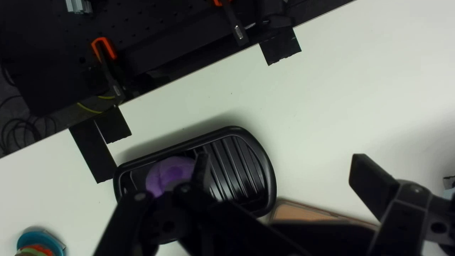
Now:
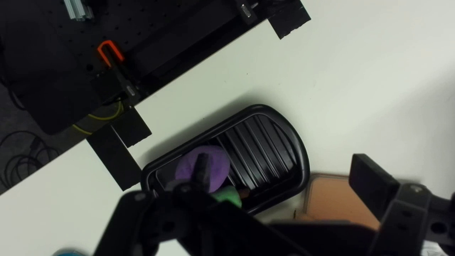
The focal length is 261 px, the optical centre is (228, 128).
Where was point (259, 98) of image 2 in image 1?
[238, 120]
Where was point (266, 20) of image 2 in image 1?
[257, 44]
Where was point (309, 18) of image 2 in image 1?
[300, 50]
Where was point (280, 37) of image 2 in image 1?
[268, 64]
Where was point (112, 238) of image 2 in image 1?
on the gripper
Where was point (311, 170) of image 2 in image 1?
[278, 196]
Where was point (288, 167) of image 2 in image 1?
[258, 189]
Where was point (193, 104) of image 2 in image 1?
[175, 114]
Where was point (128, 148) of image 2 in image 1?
[107, 144]
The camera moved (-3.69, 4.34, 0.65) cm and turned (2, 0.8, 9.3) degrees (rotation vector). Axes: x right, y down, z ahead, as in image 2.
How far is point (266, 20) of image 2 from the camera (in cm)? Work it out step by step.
In image 1: (257, 44)
Lens distortion: small
Corrected for the turn = (257, 44) rotated by (-2, -0.8, -9.3) degrees = (240, 51)
Disparity in y = 51 − 20 = 31 px
Pixels from centre = 51 − 128 = -77 px
Depth = (focal length × move down − pixels from centre × move ahead) / disparity = (261 × 4.34 − (-77) × 0.65) / 31 = (1132.74 − (-50.05)) / 31 = 1182.79 / 31 = 38.2 cm
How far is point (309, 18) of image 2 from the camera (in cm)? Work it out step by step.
In image 1: (300, 50)
Lens distortion: small
Corrected for the turn = (300, 50) rotated by (-2, -0.8, -9.3) degrees = (283, 50)
Disparity in y = 50 − 18 = 32 px
Pixels from centre = 50 − 128 = -78 px
Depth = (focal length × move down − pixels from centre × move ahead) / disparity = (261 × 4.34 − (-78) × 0.65) / 32 = (1132.74 − (-50.7)) / 32 = 1183.44 / 32 = 37.0 cm
